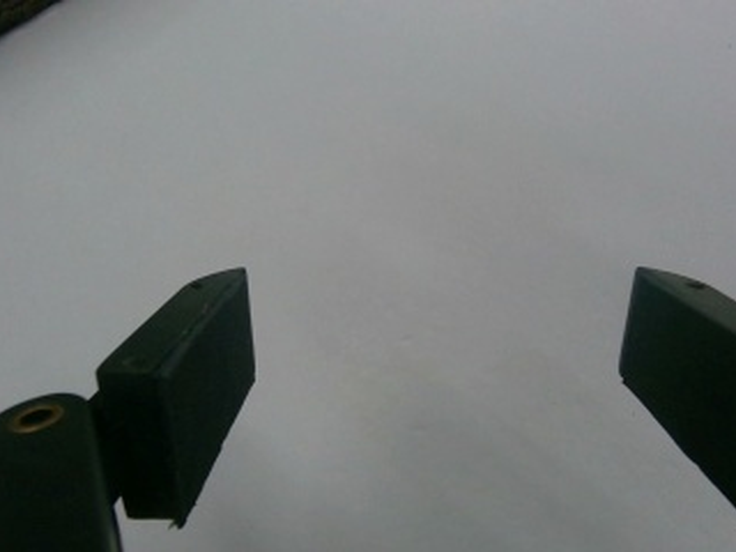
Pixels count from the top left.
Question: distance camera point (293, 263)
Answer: Approx. 19.7 cm.

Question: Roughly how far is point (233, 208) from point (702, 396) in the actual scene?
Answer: Approx. 18.1 cm.

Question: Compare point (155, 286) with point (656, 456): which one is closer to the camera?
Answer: Point (656, 456).

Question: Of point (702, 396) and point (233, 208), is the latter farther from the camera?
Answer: Yes.

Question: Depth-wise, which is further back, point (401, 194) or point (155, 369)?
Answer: Point (401, 194).

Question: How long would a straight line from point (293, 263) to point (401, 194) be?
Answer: Approx. 5.2 cm.

